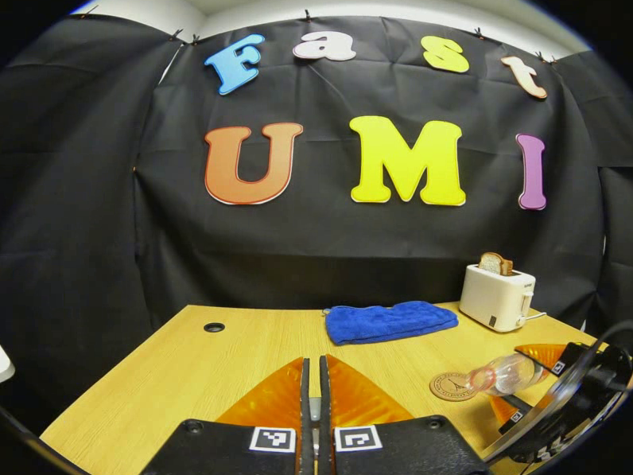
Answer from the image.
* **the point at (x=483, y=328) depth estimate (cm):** 51.5
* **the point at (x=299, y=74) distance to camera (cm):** 70.1
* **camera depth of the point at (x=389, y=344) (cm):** 49.2
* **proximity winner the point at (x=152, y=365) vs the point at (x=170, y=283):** point at (x=152, y=365)
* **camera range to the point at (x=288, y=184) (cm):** 69.5
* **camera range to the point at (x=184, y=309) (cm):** 64.4
